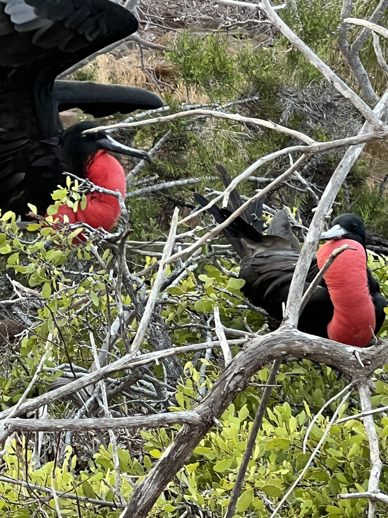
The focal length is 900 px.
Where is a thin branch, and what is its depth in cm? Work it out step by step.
Position in the image: (211, 114)
Opposite edges: (83, 131), (314, 141)
Size in the image = √((314 − 83)² + (141 − 131)²) = 231 px
Real size ≈ 45.0 cm
Distance = focal length × real size / size in the image = 900 × 45.0 / 231 = 175.3 cm
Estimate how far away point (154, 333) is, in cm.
235.4
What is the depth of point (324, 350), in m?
1.685
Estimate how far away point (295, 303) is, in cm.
174.3
